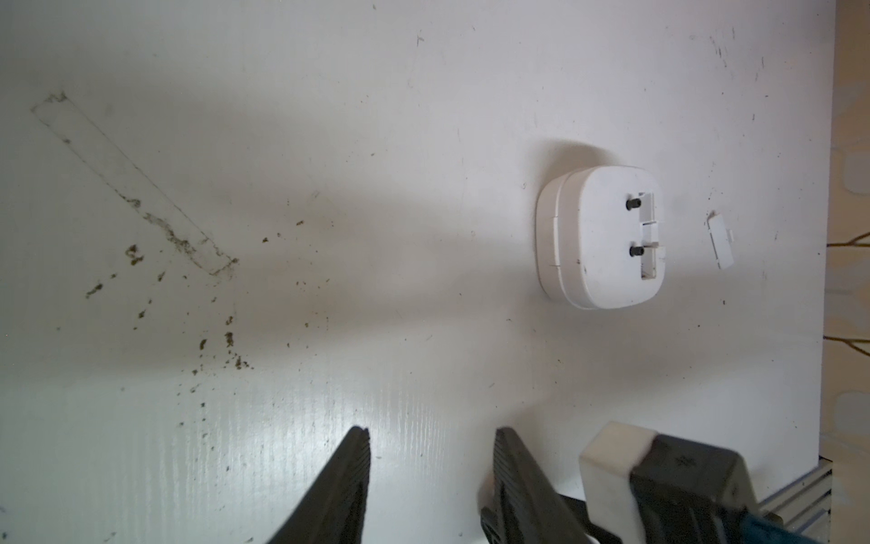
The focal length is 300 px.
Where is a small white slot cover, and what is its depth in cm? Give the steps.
Location: (720, 240)
Edge pixels: (714, 210), (728, 267)
Size in pixels = √((728 - 714)² + (267 - 210)²) = 59 px
True size ≈ 6.3 cm
Distance = focal length · true size / size in pixels = 300 · 6.3 / 59 = 32.0 cm
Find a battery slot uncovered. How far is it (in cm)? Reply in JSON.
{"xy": [649, 264], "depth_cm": 21.7}
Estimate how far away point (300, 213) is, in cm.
15.4
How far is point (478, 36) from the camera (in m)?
0.194
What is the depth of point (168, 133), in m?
0.132
